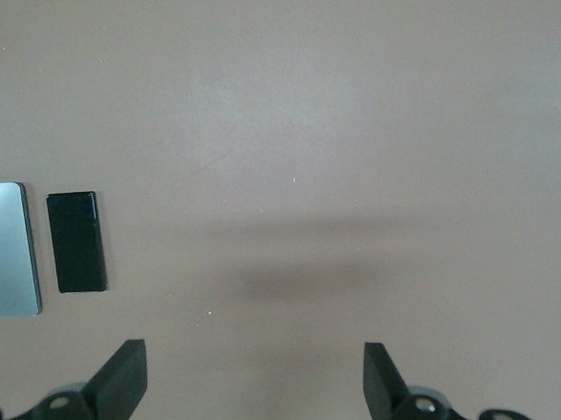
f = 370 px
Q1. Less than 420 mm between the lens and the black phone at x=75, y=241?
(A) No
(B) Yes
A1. A

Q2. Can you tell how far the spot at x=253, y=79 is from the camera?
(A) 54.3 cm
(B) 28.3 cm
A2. A

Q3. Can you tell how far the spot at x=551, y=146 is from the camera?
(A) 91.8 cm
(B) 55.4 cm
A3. B

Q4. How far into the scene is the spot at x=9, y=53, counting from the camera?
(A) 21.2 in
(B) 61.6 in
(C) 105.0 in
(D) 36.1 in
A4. A

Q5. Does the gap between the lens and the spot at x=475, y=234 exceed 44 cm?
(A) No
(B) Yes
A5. B

